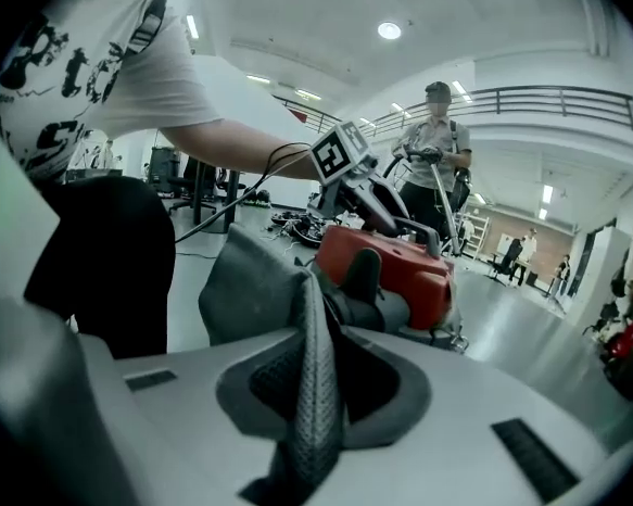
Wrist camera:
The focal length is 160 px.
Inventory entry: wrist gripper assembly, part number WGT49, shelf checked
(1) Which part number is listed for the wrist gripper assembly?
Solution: WGT49
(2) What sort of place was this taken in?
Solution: It is a spacious indoor hall, like a lab or workshop, with a smooth floor and an upper balcony.
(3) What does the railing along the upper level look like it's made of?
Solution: Metal, by the look of it
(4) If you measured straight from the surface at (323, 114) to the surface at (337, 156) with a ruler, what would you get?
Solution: 7.20 m.
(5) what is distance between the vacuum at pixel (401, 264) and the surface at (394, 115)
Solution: 6.29 m.
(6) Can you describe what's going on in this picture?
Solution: A person in a printed white T-shirt reaches across toward a device carrying a black-and-white square marker, next to a red object. Behind them, someone in a cap stands holding a piece of equipment in a large, bright room. More people and some furniture can be seen further back.
